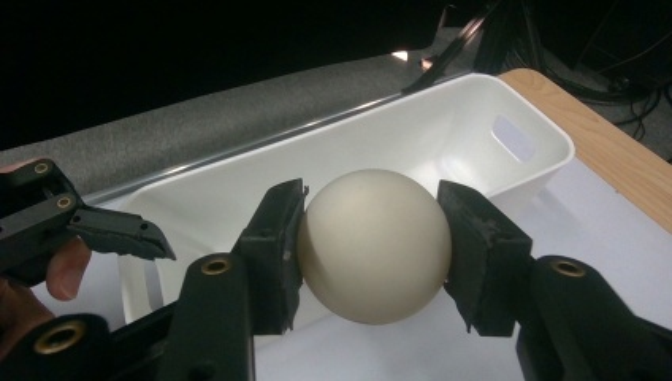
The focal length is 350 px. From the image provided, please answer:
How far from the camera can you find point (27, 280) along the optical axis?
6.48 inches

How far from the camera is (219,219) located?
0.841ft

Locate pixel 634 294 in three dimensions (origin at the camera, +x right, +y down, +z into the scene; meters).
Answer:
(0.225, 0.079, 0.257)

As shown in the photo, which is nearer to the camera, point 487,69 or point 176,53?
point 176,53

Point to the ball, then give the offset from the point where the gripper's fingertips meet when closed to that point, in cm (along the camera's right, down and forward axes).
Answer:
(373, 245), offset (-0.1, 0.5, -3.7)

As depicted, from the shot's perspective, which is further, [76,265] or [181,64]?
[181,64]

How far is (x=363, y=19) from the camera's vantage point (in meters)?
1.12

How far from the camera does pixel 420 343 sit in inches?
9.56

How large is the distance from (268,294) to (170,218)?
19.0 centimetres

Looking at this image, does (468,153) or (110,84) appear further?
(110,84)

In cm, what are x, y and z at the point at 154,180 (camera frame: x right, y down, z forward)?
(-60.4, -3.3, 114.5)

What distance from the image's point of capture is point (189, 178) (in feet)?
0.71

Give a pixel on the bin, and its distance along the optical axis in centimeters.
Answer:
[507, 170], 27.5 centimeters

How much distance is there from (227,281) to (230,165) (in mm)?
172

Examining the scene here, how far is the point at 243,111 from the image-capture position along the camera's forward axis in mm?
1316

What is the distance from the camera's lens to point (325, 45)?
1149mm

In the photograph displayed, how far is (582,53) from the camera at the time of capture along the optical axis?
116.7 centimetres

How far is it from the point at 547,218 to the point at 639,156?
0.535 feet

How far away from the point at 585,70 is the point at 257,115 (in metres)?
1.27
